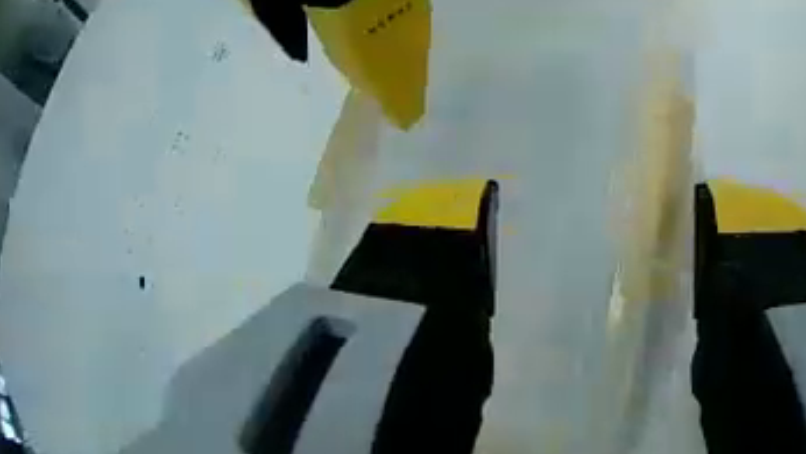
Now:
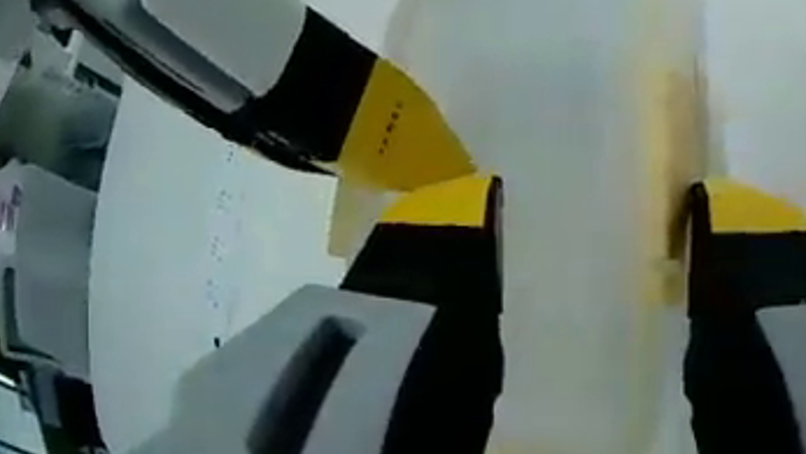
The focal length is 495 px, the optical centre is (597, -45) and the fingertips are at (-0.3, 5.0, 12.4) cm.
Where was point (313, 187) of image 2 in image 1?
[297, 135]
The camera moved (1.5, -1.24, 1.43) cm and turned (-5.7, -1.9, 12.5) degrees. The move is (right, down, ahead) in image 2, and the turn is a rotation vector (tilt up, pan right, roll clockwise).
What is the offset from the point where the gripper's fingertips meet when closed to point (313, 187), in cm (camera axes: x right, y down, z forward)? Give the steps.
Same point in image 1: (297, 135)
Lens distortion: too large to triangulate
Depth by eye ≈ 24.7 cm
Right of the camera ≈ -17.8 cm
Down from the camera ≈ 14.6 cm
Offset = (right, down, depth) − fingertips = (-17.8, 14.6, 24.7) − (-0.3, 5.0, 12.4) = (-17.5, 9.6, 12.3) cm
Between the fingers? no
